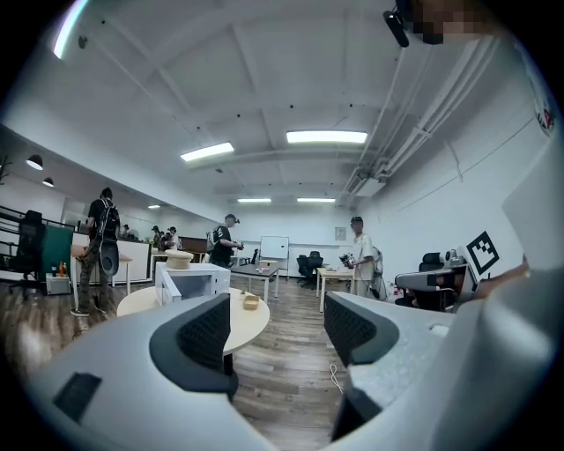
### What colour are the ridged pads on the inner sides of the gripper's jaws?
Black

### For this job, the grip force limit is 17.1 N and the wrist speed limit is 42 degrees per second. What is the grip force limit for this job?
The grip force limit is 17.1 N.

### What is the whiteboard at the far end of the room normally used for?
It is used for writing and drawing notes with erasable markers.

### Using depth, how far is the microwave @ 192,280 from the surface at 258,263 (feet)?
approximately 16.4 feet

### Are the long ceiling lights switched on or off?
Switched on

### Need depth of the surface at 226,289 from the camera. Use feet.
approximately 2.8 feet

